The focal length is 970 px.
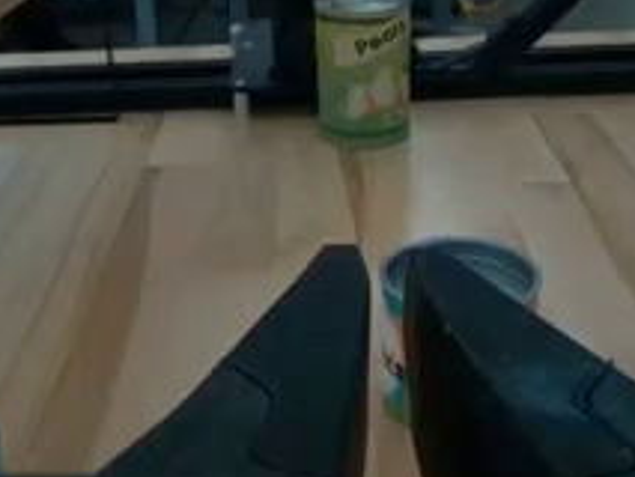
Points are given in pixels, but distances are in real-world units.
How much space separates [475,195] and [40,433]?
1.003ft

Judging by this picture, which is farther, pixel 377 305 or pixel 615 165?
pixel 615 165

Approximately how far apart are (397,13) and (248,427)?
1.964ft

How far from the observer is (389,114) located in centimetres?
67.0

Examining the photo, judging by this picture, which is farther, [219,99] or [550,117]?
[219,99]

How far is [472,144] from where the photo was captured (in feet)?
2.205

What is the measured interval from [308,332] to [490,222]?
493 mm

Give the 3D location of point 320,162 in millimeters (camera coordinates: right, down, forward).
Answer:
(2, -52, 654)

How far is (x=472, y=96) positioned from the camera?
76.5cm

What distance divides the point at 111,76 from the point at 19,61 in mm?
105

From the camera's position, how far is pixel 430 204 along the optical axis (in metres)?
0.589

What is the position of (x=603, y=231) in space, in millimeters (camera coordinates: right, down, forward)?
(162, -5, 548)

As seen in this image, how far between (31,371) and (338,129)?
0.998 ft

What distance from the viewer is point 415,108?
0.747 metres

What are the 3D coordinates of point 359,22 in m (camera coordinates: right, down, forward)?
(0.028, -0.144, 0.633)

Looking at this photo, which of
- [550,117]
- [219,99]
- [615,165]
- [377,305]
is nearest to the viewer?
[377,305]

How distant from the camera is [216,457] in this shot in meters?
0.063

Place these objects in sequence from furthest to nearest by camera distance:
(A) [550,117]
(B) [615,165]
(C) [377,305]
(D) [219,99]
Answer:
(D) [219,99] → (A) [550,117] → (B) [615,165] → (C) [377,305]

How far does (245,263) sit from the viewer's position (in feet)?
1.743

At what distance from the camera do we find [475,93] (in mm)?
767

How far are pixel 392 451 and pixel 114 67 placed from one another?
523mm

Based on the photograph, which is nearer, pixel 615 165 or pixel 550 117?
pixel 615 165

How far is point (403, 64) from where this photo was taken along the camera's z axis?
0.665 metres
